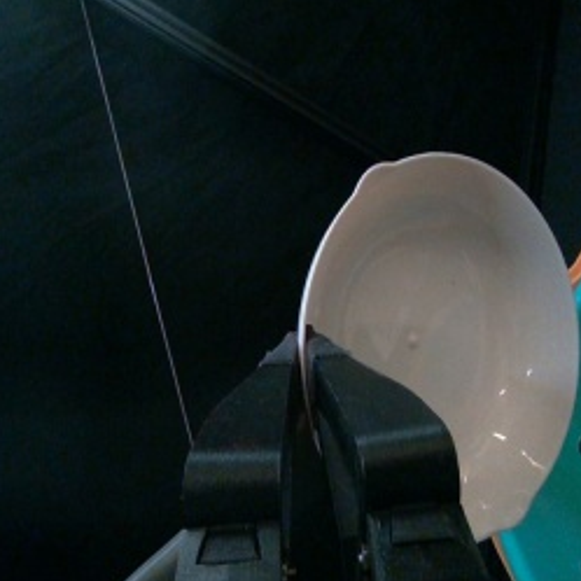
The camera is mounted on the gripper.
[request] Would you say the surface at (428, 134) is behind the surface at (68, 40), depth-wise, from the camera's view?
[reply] yes
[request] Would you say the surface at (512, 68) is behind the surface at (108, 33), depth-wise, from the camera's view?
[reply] yes
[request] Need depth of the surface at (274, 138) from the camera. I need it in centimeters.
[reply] 58.9 cm
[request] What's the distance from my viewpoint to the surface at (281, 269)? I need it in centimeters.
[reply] 57.9 cm
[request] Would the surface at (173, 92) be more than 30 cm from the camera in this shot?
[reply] yes
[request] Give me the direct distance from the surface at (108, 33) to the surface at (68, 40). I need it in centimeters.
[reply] 5.6 cm
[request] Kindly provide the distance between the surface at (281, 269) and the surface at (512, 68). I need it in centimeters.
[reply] 50.2 cm
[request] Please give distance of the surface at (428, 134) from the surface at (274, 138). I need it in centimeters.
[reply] 26.9 cm
